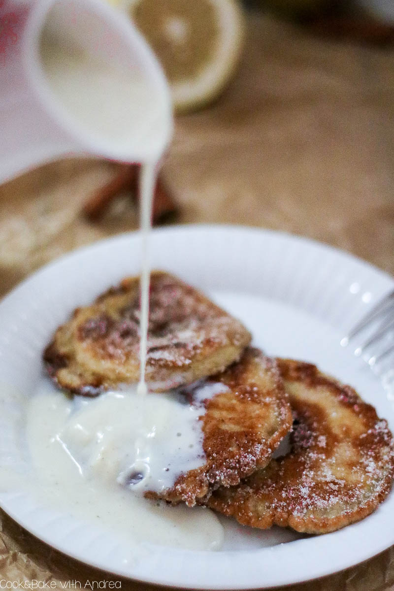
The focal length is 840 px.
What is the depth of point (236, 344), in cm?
33.7
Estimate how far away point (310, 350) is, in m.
0.363
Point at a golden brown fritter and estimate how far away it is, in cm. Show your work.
Pixel: (169, 339)
Endpoints: (44, 354), (240, 324)
Apparent size = √((240 − 44)² + (354 − 324)²) = 198 px
Physical size ≈ 8.0 cm
Distance = focal length × physical size / apparent size = 840 × 8.0 / 198 = 33.9 cm
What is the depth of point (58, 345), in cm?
34.4
